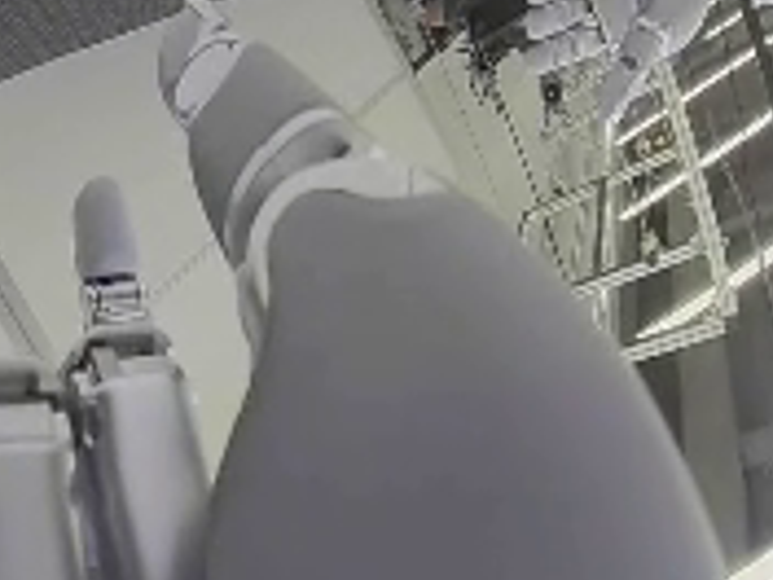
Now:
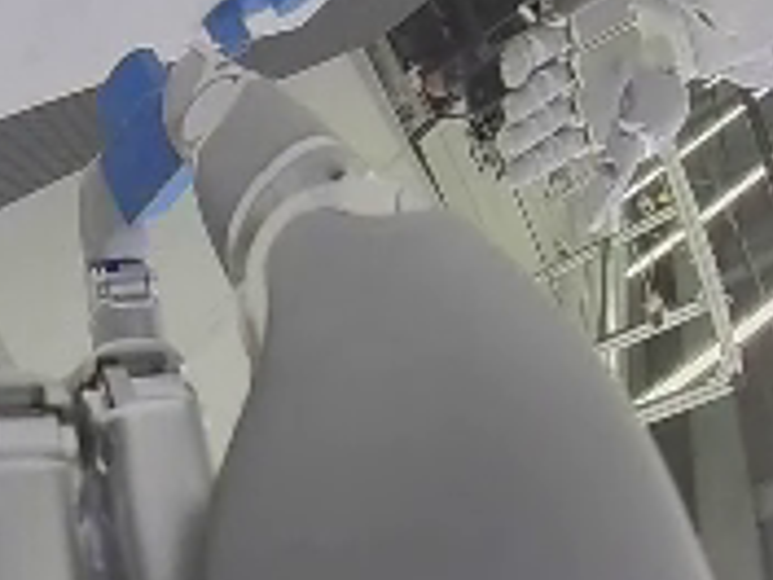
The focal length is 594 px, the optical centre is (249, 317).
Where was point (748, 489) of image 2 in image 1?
[736, 437]
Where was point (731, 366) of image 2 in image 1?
[725, 309]
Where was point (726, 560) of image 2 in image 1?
[713, 503]
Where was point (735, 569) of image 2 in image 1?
[721, 512]
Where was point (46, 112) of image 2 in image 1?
out of view
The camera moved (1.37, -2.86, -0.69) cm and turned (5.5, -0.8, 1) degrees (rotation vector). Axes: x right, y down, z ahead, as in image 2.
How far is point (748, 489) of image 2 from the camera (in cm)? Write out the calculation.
Same point in image 1: (736, 437)
Lens distortion: too large to triangulate
Depth ≈ 217.3 cm
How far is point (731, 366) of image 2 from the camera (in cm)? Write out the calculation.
Same point in image 1: (725, 309)
Lens distortion: too large to triangulate
Depth ≈ 118.6 cm
